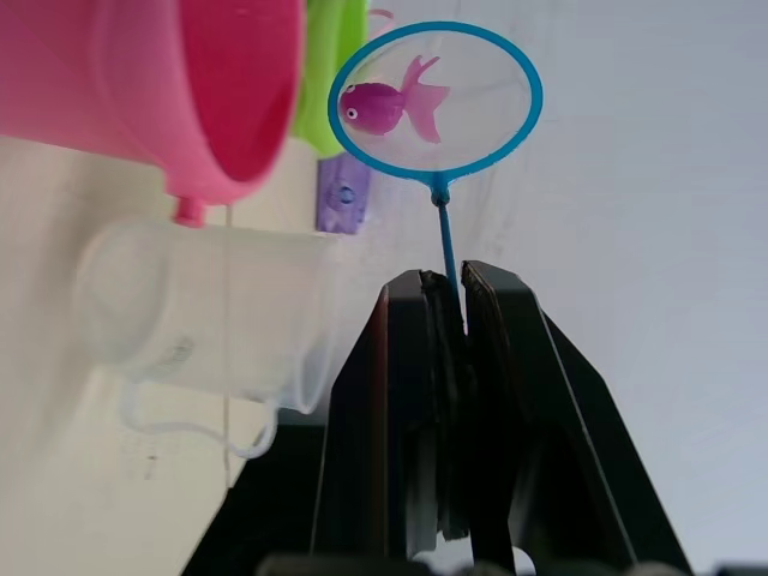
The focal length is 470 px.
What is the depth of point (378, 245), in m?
0.641
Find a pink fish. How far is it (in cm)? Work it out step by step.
Position in the image: (372, 108)
Edge pixels: (346, 87), (442, 100)
Size in the image = √((442 - 346)² + (100 - 87)²) = 97 px
True size ≈ 3.4 cm
Distance from the camera = focal length × true size / size in the image = 470 × 3.4 / 97 = 16.5 cm
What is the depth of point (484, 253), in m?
0.660
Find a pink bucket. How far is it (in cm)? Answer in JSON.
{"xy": [183, 87], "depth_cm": 10.4}
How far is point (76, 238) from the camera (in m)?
0.185
